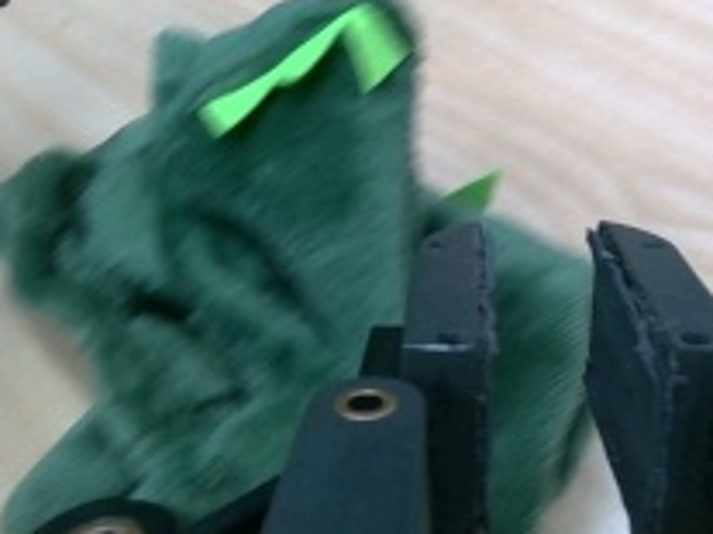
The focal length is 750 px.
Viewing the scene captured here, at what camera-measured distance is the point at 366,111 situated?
140 millimetres

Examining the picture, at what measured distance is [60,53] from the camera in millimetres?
357

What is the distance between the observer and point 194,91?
0.16m

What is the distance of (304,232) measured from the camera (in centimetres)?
14.3

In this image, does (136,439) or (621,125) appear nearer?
(136,439)

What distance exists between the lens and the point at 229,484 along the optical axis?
15.0cm

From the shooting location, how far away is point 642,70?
0.25 m

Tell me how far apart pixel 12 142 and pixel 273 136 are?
214mm

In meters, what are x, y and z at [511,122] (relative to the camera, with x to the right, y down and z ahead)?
(0.053, -0.050, 0.251)

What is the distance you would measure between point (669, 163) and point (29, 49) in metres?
0.29

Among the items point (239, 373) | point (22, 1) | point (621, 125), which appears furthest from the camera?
point (22, 1)

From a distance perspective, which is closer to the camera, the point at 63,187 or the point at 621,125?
the point at 63,187

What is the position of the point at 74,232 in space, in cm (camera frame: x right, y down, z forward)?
(-6.6, -0.8, 19.1)

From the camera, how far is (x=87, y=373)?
239 millimetres

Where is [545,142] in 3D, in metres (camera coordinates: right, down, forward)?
(0.063, -0.041, 0.241)

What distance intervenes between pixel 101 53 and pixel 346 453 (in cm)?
32.4

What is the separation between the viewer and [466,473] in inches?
2.89

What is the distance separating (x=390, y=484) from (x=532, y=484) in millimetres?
79

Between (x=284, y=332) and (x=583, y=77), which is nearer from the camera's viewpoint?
(x=284, y=332)

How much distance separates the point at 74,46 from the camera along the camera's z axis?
358 millimetres

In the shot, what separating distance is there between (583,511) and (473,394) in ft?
0.38

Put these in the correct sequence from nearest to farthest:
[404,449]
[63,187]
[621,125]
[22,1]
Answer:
1. [404,449]
2. [63,187]
3. [621,125]
4. [22,1]
